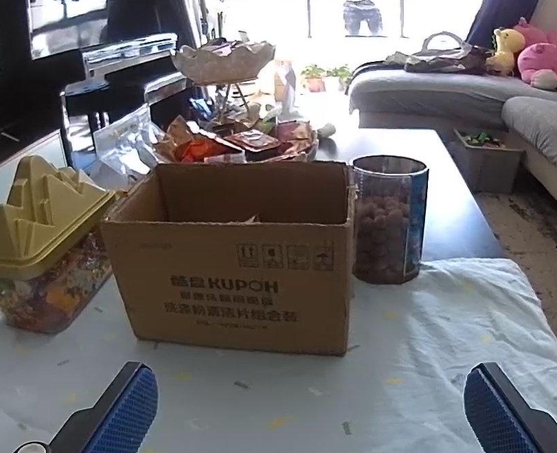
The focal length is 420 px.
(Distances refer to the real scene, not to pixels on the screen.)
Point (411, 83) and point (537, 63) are 2.7 ft apart.
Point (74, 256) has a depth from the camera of 1.6 ft.
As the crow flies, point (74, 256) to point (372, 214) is 1.2 ft.
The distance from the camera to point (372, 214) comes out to 1.6 ft.
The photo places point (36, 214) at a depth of 1.5 ft.
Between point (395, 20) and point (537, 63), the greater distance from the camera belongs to point (395, 20).
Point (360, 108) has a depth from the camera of 6.5 ft.
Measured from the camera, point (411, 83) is 6.0 ft away.
